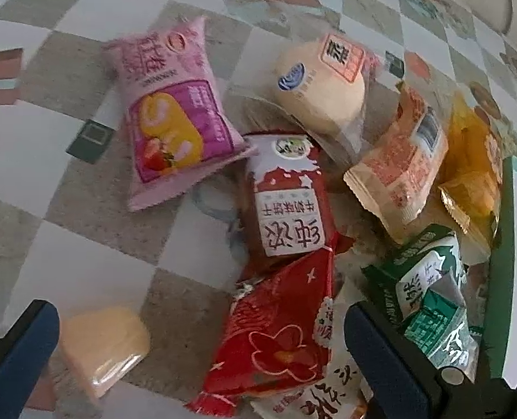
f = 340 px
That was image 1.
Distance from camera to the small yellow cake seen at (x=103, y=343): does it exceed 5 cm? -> yes
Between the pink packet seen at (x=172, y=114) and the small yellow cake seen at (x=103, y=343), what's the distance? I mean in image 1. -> I'd say 10.4 cm.
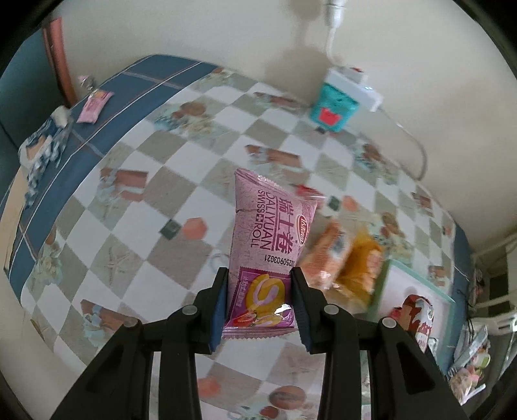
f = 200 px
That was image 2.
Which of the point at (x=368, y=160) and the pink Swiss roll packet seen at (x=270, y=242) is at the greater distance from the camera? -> Farther: the point at (x=368, y=160)
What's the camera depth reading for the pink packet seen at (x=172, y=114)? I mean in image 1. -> 14.6 cm from the camera.
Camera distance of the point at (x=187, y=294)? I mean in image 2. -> Around 20.8 cm.
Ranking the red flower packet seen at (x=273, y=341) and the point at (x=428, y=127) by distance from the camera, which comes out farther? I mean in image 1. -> The point at (x=428, y=127) is the more distant one.
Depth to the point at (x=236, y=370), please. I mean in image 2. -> Close to 18.4 cm.
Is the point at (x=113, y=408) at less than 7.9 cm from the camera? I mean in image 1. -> no
